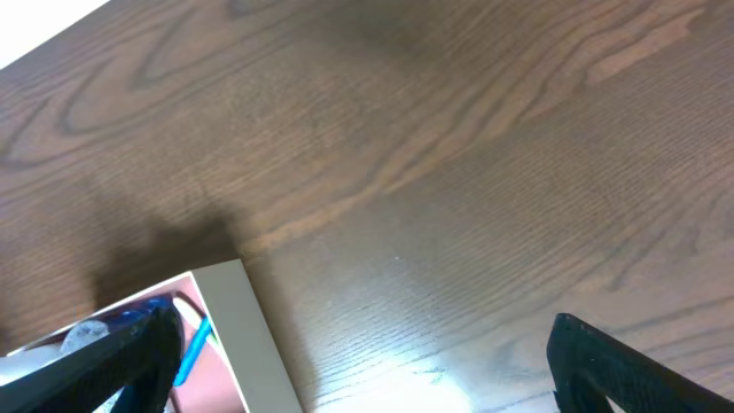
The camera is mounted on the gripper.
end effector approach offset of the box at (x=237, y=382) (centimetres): 14.3
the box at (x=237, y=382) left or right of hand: left
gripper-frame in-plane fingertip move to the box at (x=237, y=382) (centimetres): left 10.4, down 18.8
